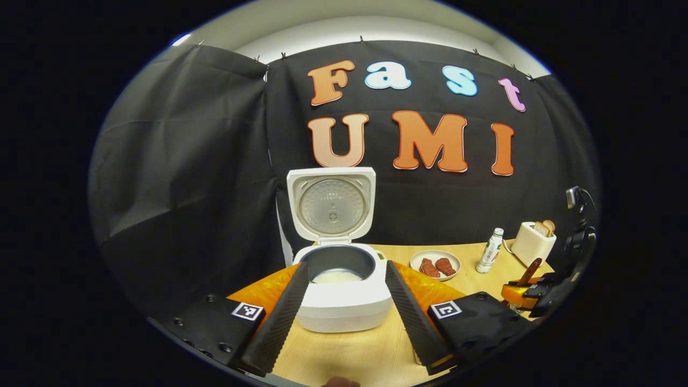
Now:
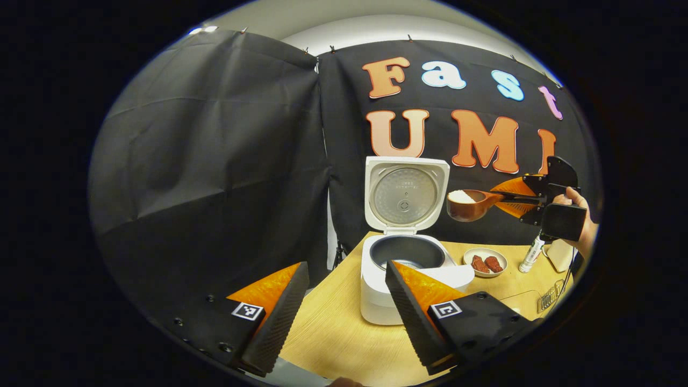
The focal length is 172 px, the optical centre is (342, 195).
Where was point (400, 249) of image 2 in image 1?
[333, 259]
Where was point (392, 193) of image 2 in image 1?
[318, 205]
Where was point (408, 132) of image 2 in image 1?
[348, 138]
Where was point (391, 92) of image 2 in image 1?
[332, 98]
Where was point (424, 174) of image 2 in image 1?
[348, 184]
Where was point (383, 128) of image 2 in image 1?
[324, 136]
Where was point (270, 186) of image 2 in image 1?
[214, 202]
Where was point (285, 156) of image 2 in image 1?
[227, 171]
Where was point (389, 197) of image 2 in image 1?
[316, 209]
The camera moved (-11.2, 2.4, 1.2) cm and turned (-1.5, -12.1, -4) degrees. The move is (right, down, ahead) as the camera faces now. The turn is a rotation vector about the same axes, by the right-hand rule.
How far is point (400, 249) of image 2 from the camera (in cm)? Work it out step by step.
Same point in image 1: (333, 259)
Lens distortion: too large to triangulate
Depth ≈ 50.3 cm
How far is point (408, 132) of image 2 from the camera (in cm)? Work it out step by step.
Same point in image 1: (348, 138)
Lens distortion: too large to triangulate
Depth ≈ 76.6 cm
